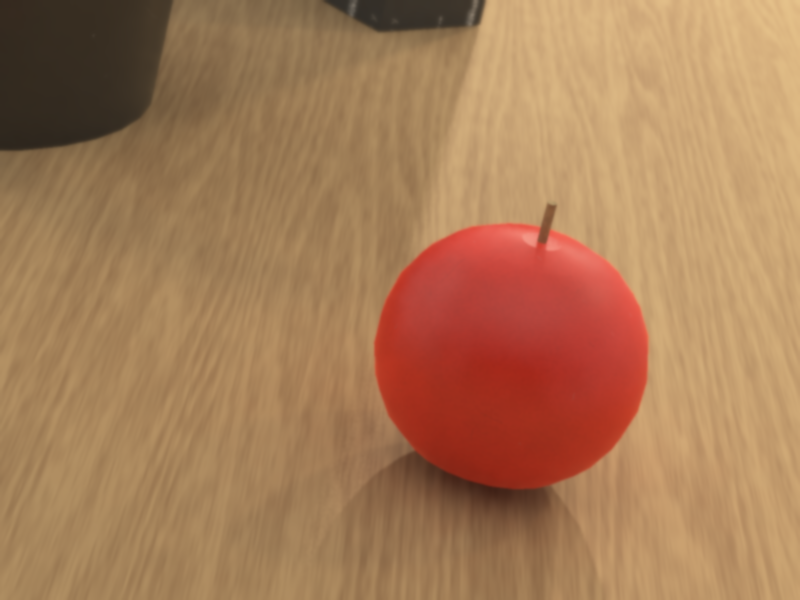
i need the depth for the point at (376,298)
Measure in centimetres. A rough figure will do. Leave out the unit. 62
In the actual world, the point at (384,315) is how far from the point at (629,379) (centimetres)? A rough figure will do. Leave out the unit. 6
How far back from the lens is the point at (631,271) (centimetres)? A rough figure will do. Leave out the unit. 68
